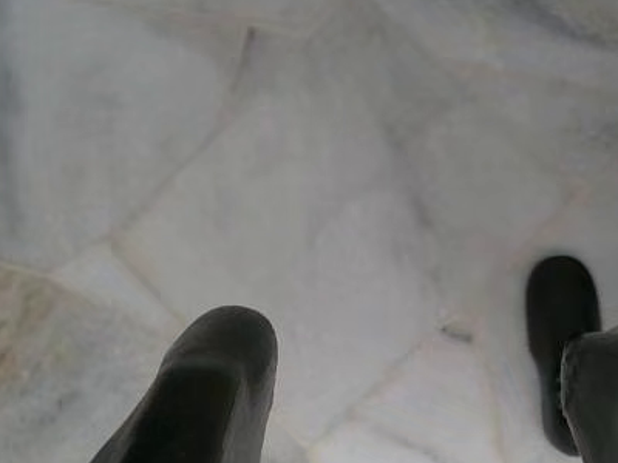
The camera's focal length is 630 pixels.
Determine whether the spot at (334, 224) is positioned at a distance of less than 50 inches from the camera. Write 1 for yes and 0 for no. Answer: 1
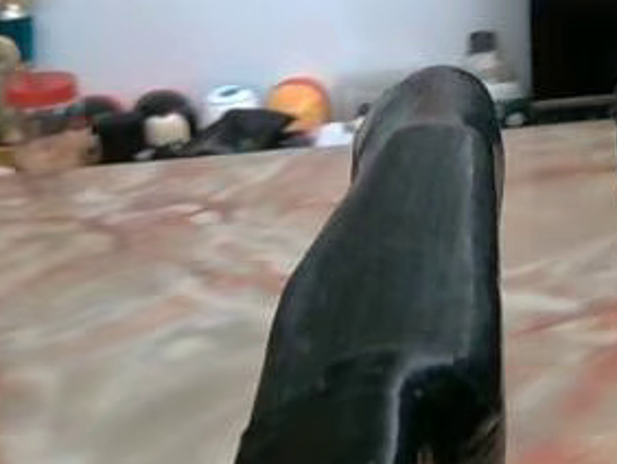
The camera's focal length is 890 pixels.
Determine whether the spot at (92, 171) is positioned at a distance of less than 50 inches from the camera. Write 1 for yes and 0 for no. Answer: 1
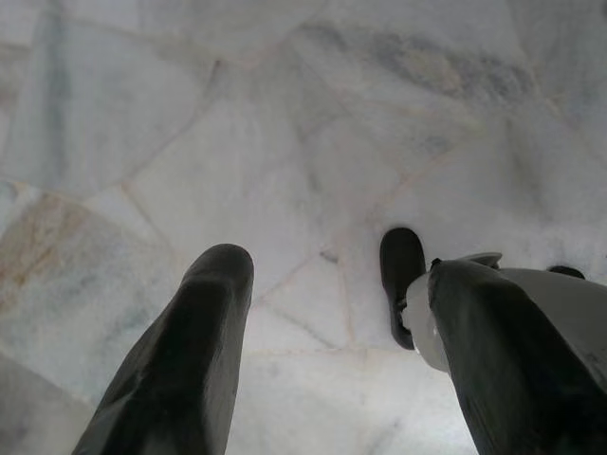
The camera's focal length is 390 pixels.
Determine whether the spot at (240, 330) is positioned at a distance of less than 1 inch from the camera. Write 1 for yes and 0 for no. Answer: 0
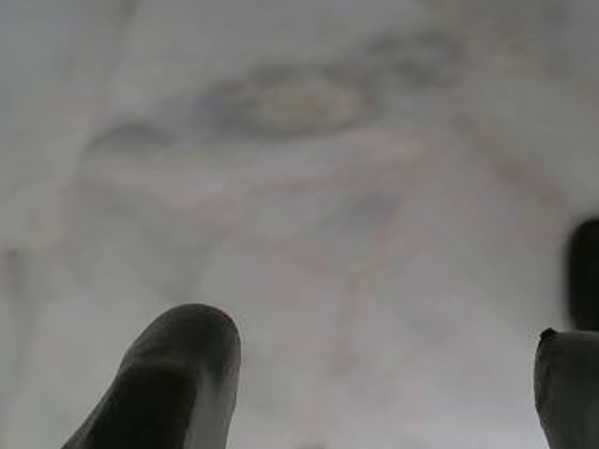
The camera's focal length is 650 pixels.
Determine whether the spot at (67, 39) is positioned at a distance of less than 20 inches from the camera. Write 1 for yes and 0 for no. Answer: 0
